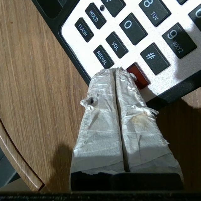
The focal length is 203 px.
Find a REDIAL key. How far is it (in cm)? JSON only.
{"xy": [103, 57], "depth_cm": 12.6}
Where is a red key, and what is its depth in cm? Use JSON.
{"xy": [138, 75], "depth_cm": 11.5}
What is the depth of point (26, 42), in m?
0.208
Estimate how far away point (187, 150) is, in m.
0.147
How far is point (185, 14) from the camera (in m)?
0.092
